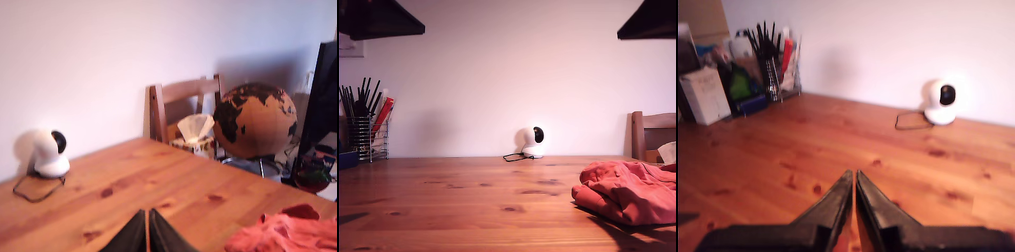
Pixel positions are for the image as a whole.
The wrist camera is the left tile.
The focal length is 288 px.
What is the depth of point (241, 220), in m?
0.551
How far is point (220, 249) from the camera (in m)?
0.478
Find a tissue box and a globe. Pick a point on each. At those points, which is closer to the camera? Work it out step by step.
Tissue box: pixel (195, 136), depth ~ 104.7 cm
Globe: pixel (255, 120), depth ~ 89.2 cm
Comparison: 89.2 < 104.7
Closer to the camera: globe
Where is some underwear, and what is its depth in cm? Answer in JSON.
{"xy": [286, 245], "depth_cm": 41.7}
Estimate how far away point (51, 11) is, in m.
0.686
